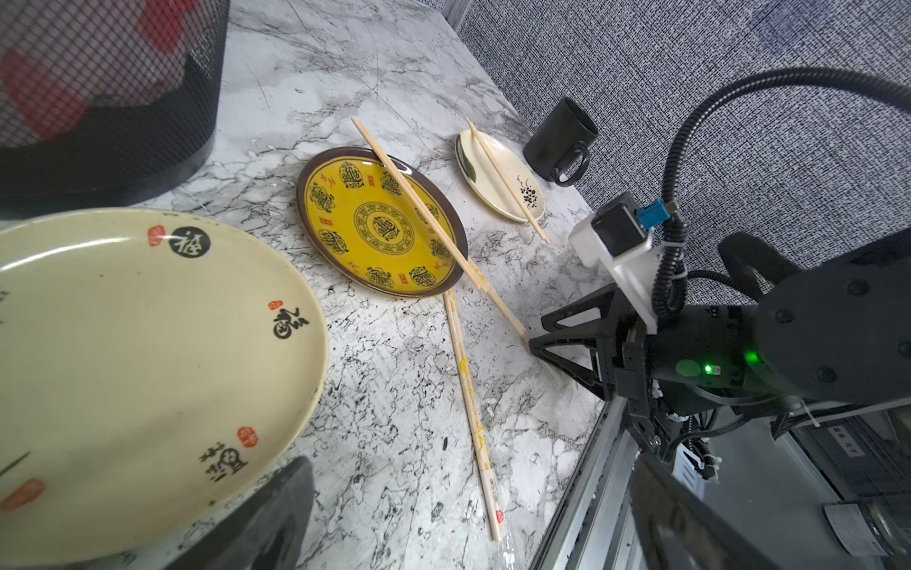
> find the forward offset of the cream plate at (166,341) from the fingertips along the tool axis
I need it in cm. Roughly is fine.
7 centimeters
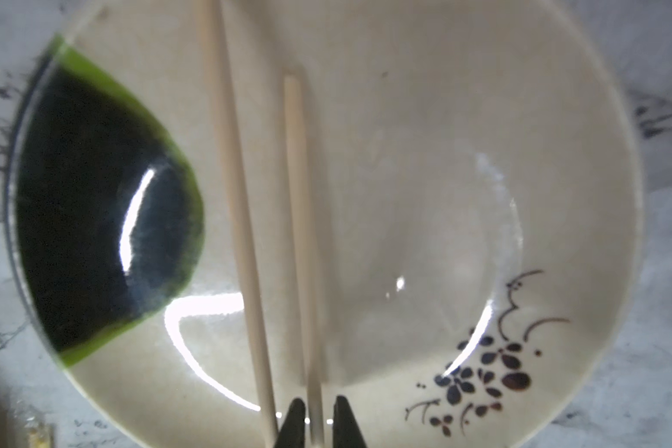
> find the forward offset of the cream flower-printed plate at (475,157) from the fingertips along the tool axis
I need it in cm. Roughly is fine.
1 centimeter
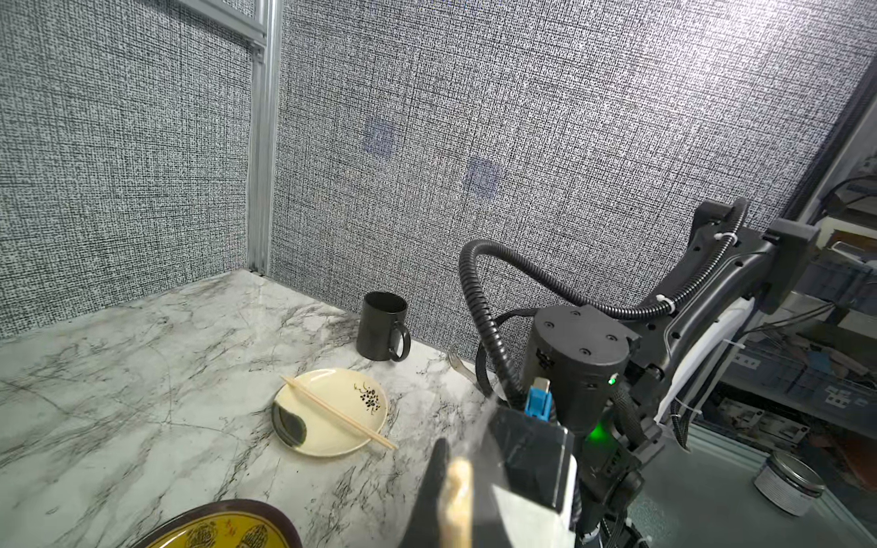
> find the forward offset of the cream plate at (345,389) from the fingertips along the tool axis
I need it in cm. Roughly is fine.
28 centimeters
